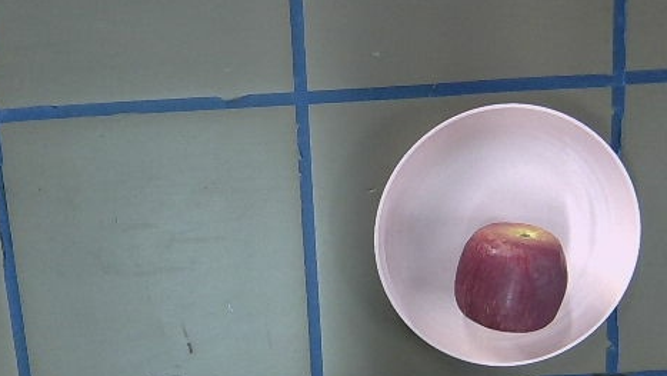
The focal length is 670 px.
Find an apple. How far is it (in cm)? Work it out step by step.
Position in the image: (513, 273)
Edges: (457, 267), (566, 286)
Span in the image = √((566 - 457)² + (286 - 267)²) = 111 px
True span ≈ 7.5 cm
Distance from the camera = focal length × true span / span in the image = 670 × 7.5 / 111 = 45.3 cm
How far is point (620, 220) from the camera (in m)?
0.50
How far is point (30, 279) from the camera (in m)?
0.53
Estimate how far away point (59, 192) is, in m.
0.52
